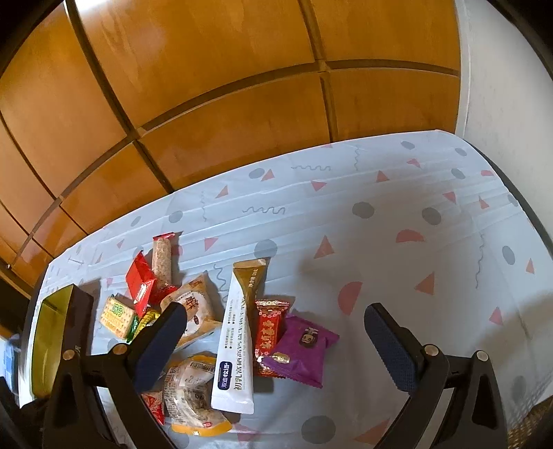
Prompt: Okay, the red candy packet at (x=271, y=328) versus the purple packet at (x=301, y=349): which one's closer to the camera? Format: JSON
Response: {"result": "purple packet"}

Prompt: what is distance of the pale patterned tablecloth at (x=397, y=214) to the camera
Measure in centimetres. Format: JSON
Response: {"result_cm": 25.0}

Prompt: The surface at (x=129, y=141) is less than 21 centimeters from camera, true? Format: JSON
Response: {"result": false}

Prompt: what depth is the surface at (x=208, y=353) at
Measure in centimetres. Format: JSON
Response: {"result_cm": 20.4}

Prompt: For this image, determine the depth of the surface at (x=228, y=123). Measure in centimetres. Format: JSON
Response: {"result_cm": 35.5}

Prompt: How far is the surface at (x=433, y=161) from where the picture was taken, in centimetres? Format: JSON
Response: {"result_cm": 29.3}

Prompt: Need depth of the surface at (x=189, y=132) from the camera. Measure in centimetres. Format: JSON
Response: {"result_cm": 35.4}

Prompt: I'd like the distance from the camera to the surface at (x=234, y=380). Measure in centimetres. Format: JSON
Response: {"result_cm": 16.3}

